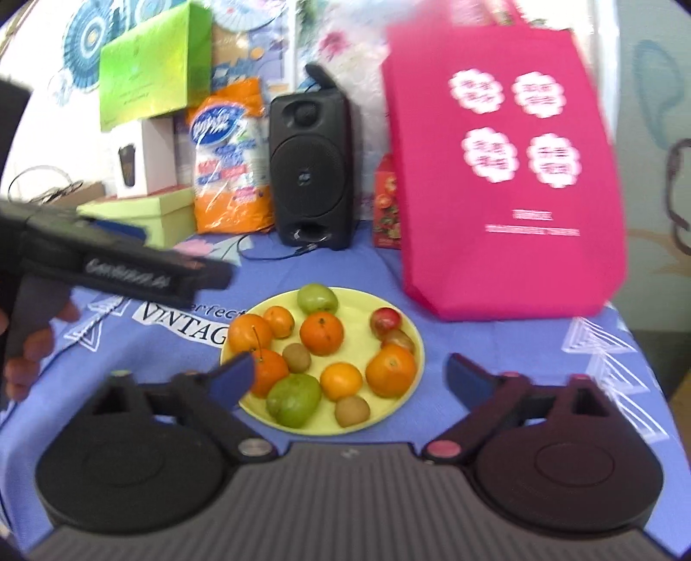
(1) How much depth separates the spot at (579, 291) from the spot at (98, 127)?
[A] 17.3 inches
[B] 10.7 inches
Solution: [B]
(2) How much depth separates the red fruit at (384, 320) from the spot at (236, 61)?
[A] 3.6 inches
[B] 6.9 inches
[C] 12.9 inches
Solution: [B]
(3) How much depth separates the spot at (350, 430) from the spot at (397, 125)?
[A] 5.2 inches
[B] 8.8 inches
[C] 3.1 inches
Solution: [A]
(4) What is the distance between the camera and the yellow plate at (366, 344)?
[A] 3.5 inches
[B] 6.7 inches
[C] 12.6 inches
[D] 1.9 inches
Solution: [C]
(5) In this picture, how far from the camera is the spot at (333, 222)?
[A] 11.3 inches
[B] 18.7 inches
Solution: [B]
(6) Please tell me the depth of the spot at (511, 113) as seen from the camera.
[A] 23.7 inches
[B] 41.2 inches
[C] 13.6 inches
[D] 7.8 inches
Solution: [C]
